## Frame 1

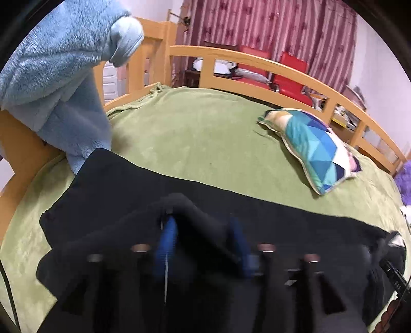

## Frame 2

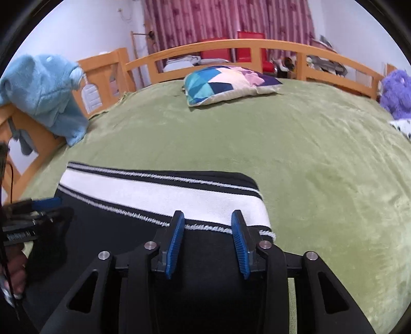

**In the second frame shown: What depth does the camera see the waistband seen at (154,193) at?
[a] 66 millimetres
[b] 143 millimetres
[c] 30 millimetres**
[b]

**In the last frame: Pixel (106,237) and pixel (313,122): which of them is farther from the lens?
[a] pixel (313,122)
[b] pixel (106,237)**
[a]

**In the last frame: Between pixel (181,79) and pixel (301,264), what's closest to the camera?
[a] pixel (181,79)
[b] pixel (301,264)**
[b]

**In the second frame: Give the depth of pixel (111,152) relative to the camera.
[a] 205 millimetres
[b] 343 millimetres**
[b]

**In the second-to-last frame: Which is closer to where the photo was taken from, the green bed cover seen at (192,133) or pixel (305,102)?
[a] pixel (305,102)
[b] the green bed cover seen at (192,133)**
[b]

